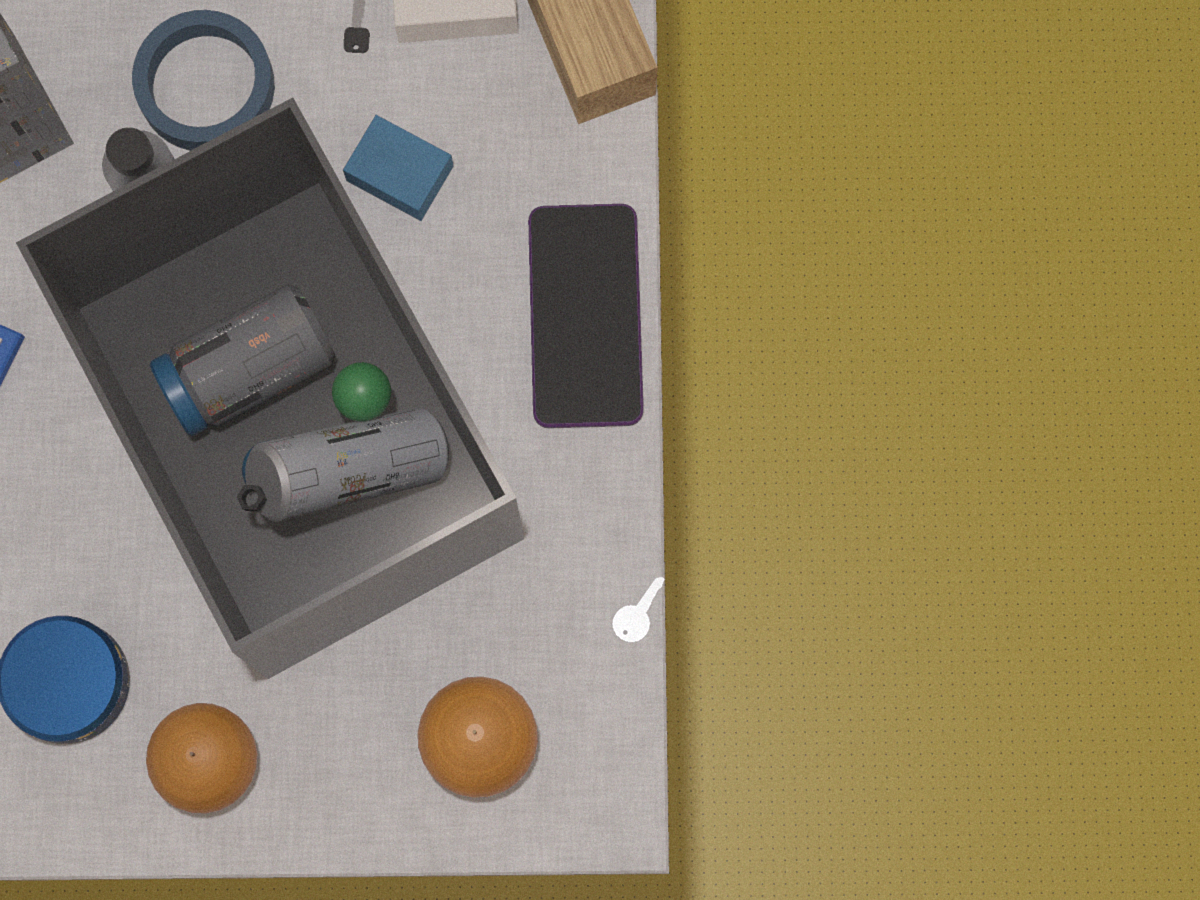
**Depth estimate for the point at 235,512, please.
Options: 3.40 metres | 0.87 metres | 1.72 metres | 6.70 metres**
1.72 metres

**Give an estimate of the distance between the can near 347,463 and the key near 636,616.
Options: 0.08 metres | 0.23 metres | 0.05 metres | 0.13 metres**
0.23 metres

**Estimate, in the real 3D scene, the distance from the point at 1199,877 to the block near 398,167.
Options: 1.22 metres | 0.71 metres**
1.22 metres

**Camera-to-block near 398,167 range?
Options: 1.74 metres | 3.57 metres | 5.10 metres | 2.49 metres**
1.74 metres

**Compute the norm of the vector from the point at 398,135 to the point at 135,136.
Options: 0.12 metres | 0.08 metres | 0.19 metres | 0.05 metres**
0.19 metres

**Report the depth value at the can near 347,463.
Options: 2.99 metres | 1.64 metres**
1.64 metres

